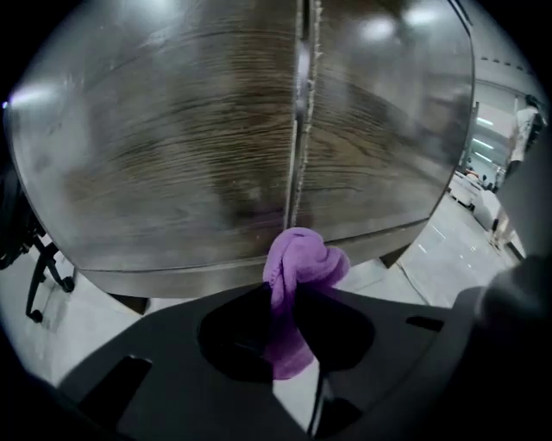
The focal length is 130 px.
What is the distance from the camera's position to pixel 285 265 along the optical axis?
0.320ft

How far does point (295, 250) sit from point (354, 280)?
34.7cm

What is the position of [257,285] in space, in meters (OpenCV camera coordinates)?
(-0.016, 0.047, 0.089)

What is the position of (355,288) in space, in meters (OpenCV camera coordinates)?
(0.218, 0.194, 0.318)

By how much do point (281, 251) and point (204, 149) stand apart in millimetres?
95

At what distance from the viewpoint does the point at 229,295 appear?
2.74 inches

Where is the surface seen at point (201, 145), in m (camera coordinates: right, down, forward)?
(-0.053, -0.051, 0.074)

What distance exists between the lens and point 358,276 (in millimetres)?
345

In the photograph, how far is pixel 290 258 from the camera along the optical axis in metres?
0.10

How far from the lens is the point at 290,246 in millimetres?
105

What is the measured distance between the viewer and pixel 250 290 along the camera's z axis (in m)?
0.08

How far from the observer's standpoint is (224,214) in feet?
0.37

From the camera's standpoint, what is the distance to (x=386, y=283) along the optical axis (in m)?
0.32

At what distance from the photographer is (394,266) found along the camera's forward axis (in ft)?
1.18

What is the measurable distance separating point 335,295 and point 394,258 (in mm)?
434

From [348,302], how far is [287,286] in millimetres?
45
